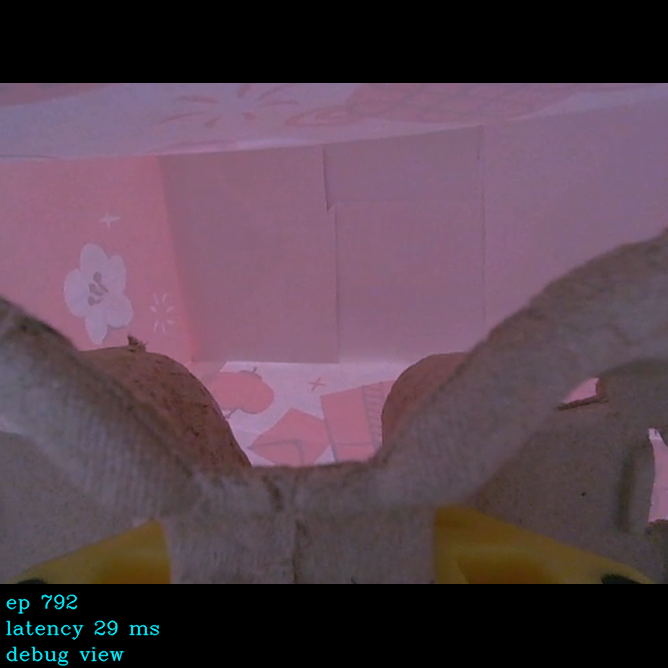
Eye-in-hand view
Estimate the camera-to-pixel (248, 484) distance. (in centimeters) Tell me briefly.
Its depth is about 6.5 centimeters.
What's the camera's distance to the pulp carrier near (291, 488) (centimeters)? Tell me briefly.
About 6.6 centimeters from the camera.
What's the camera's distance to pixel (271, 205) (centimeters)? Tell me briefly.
22.6 centimeters from the camera.
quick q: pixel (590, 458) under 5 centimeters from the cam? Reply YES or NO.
NO
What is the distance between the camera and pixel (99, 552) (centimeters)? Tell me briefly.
Approximately 6.9 centimeters.
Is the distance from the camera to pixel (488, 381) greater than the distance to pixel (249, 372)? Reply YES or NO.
NO
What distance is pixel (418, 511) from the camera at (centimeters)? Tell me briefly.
Maybe 6.5 centimeters.
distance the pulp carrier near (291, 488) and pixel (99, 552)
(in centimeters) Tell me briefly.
2.7 centimeters
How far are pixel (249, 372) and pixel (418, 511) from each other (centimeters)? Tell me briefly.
Roughly 20.2 centimeters.
